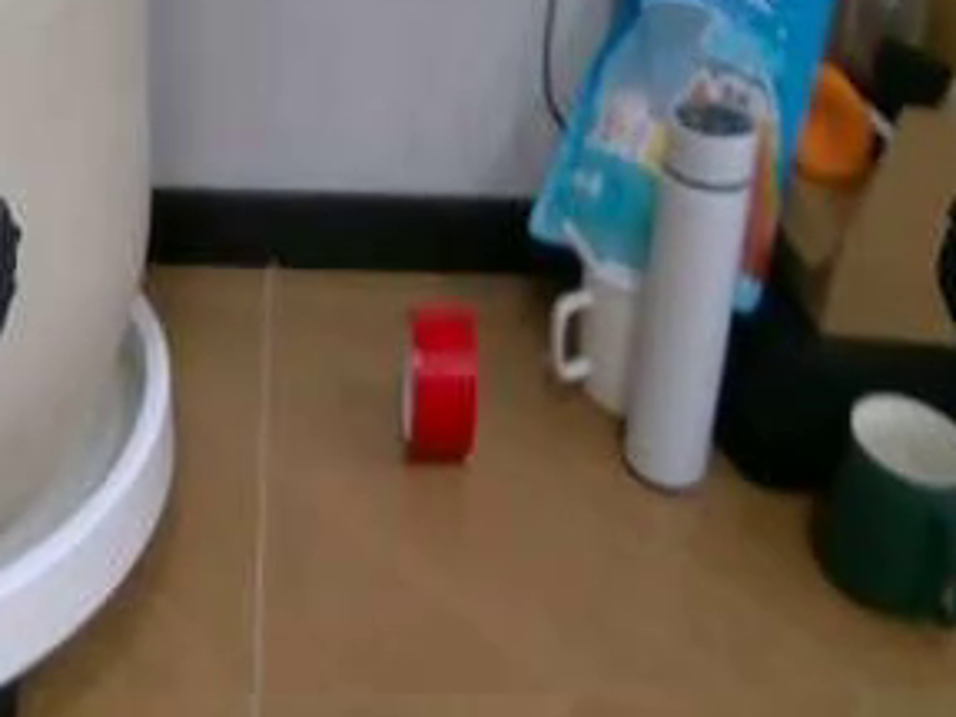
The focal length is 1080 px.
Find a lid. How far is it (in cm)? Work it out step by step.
Position in the image: (715, 134)
Edge pixels: (668, 144), (755, 144)
Size in pixels = 755 - 668 = 87 px
Physical size: about 5.8 cm
Depth = focal length * physical size / size in pixels = 1080 * 5.8 / 87 = 72.0 cm
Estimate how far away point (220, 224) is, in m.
1.047
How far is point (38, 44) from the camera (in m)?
0.509
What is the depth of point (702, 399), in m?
0.816
